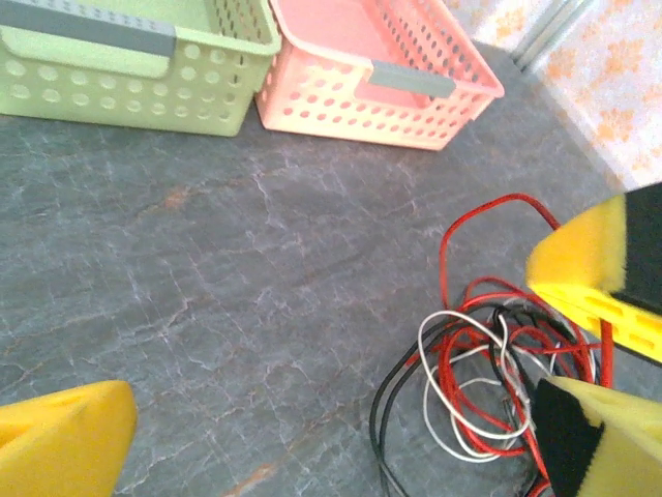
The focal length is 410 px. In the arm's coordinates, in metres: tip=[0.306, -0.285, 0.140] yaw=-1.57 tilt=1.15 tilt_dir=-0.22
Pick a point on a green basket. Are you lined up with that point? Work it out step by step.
Green basket: pixel (157, 64)
Spot straight below the gripper: (214, 477)
Error right in the picture ≈ -0.080 m
Error up in the picture ≈ 0.196 m
Picture right, in the arm's axes = (cos(yaw), sin(yaw)) = (cos(-1.57), sin(-1.57)) = (0.001, -1.000)
Picture up, in the arm's axes = (-sin(yaw), cos(yaw)) = (1.000, 0.001)
Move = error right · picture right + error up · picture up = -0.080 · (0.001, -1.000) + 0.196 · (1.000, 0.001) = (0.196, 0.080) m
Target = tip + move = (0.306, -0.285) + (0.196, 0.080) = (0.502, -0.205) m
Distance to move = √(0.196² + 0.080²) = 0.212 m
Lined up (within 0.02 m)? 0.212 ≥ 0.02, so no
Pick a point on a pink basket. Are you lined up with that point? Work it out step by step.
Pink basket: pixel (380, 71)
Spot straight below the gripper: (214, 477)
Error right in the picture ≈ 0.056 m
Error up in the picture ≈ 0.244 m
Picture right, in the arm's axes = (cos(yaw), sin(yaw)) = (cos(-1.57), sin(-1.57)) = (0.001, -1.000)
Picture up, in the arm's axes = (-sin(yaw), cos(yaw)) = (1.000, 0.001)
Move = error right · picture right + error up · picture up = 0.056 · (0.001, -1.000) + 0.244 · (1.000, 0.001) = (0.244, -0.056) m
Target = tip + move = (0.306, -0.285) + (0.244, -0.056) = (0.550, -0.341) m
Distance to move = √(0.244² + (-0.056)²) = 0.250 m
Lined up (within 0.02 m)? 0.250 ≥ 0.02, so no
